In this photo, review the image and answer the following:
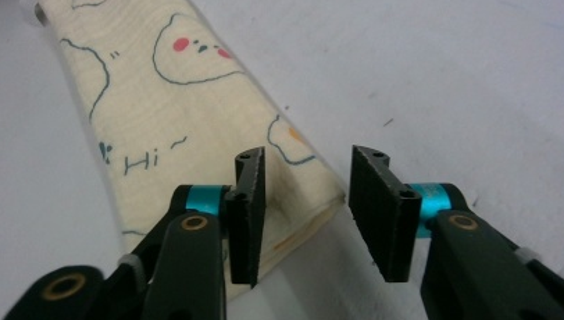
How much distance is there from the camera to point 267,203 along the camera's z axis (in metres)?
0.100

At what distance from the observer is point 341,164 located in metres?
0.120

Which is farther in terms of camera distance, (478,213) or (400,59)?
(400,59)

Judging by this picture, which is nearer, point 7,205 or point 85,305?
point 85,305

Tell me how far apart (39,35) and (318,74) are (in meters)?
0.218

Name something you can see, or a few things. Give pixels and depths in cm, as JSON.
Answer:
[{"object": "cloth", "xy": [164, 85], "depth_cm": 13.3}]

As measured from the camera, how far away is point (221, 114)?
11.6 cm

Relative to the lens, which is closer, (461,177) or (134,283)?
(134,283)

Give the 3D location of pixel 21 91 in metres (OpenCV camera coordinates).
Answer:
(-0.173, -0.046, 0.197)

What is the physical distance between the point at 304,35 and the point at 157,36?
7.5 centimetres

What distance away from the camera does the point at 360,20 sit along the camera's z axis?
14.8 cm

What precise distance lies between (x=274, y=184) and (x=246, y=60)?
0.083 meters

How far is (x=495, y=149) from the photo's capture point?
10.8 centimetres

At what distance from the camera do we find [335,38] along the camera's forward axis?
0.482 feet

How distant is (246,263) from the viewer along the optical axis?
7.0 centimetres

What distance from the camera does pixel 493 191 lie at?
0.338 ft

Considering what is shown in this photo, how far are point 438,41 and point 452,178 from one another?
0.210ft

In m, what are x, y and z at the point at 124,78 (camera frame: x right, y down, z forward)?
(-0.078, -0.040, 0.147)
